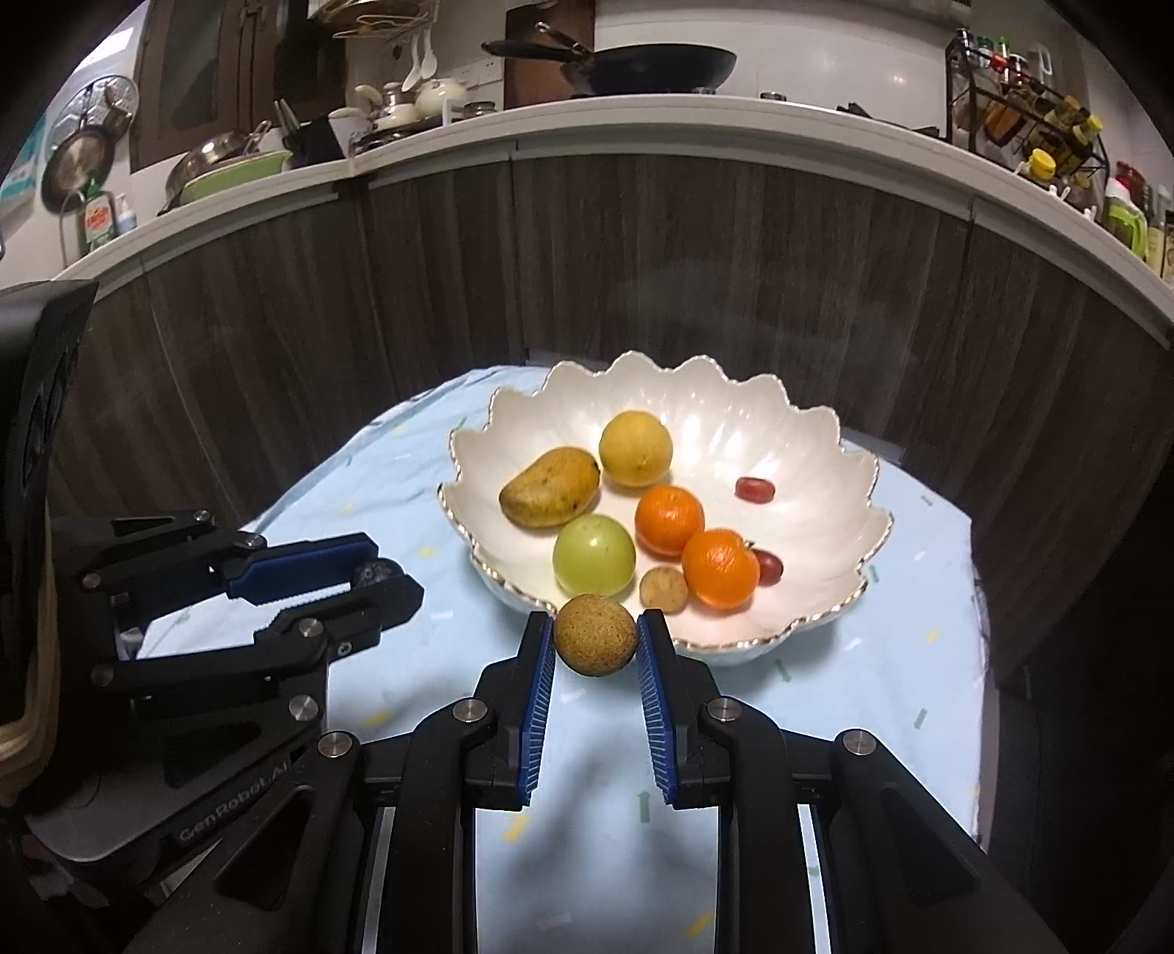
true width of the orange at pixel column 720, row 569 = 1.6 in
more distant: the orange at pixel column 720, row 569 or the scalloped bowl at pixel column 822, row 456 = the scalloped bowl
